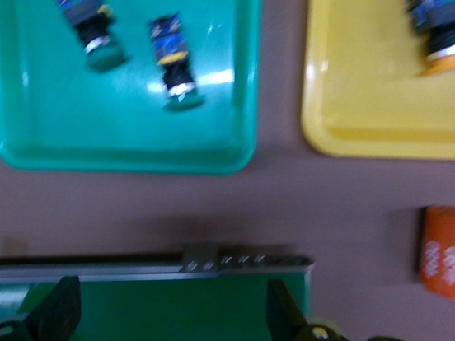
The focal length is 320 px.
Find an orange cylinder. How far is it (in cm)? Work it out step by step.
Position in the image: (441, 249)
Opposite edges: (439, 206), (439, 295)
Size in pixels = 295 - 206 = 89 px
Actual size ≈ 8.6 cm
Distance = focal length · actual size / size in pixels = 320 · 8.6 / 89 = 30.9 cm
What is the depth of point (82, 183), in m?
0.337
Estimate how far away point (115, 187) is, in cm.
33.6
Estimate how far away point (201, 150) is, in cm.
32.3
